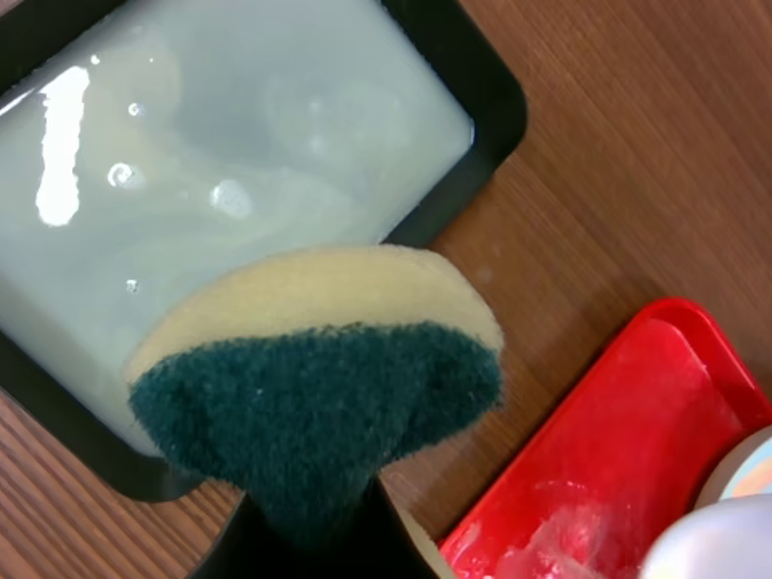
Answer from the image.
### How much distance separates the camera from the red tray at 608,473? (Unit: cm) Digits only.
32.9

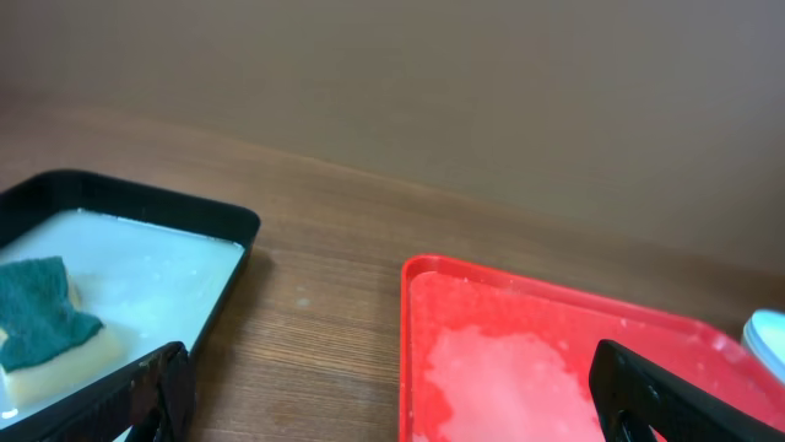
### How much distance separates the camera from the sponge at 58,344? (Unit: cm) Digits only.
22.0

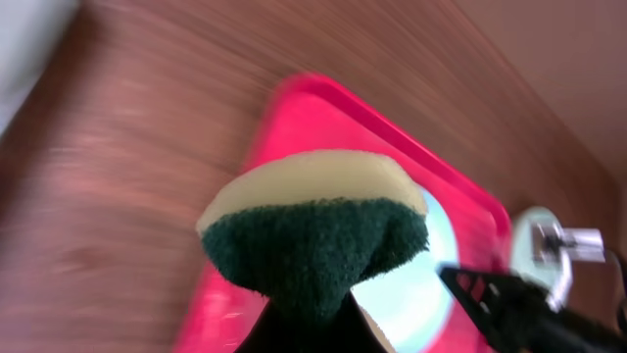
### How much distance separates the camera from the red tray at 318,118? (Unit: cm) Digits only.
29.8

